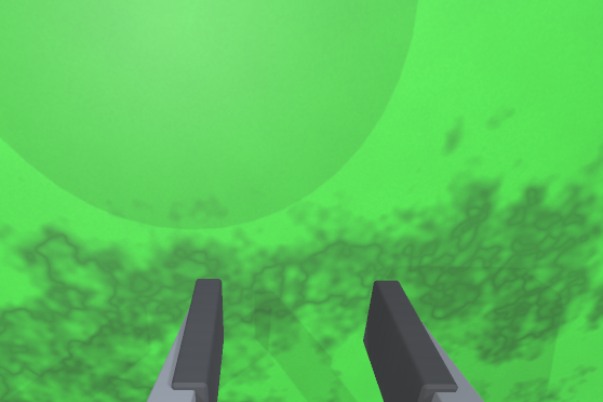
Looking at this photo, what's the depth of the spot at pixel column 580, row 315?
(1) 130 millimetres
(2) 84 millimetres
1
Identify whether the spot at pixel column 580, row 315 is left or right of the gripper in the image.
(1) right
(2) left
1
